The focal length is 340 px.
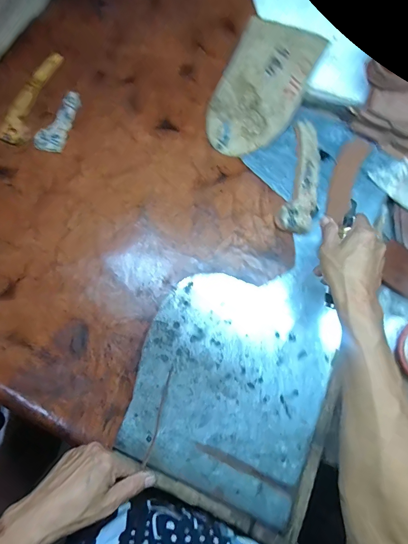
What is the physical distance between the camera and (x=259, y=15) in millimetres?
621

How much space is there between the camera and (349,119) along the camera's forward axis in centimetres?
59.1

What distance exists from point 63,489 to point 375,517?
0.299m

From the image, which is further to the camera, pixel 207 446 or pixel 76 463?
pixel 207 446

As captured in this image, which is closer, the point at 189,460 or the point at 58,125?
the point at 189,460

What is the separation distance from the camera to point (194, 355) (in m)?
0.498

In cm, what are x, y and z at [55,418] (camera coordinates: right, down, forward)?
(-20.8, 20.6, 47.1)

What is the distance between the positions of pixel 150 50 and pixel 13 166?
1.086 feet

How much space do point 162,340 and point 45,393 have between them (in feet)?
0.595

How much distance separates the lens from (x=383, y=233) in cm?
54.2

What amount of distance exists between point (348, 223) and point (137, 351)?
343 millimetres

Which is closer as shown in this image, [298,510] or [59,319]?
[298,510]

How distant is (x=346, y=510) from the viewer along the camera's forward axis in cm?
30.7

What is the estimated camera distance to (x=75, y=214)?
1.855 feet

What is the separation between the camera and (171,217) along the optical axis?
0.554 m

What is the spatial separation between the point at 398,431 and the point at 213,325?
0.270 meters

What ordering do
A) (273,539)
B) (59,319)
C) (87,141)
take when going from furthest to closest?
(87,141) > (59,319) > (273,539)

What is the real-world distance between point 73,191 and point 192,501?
1.653ft

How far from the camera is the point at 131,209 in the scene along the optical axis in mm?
560

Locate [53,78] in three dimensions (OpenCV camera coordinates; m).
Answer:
(-0.283, -0.364, 0.633)

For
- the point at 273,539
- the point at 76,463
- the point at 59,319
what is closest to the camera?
the point at 76,463

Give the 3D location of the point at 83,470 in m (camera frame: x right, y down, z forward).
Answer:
(-0.131, 0.216, 0.365)

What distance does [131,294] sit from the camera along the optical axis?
0.522 metres
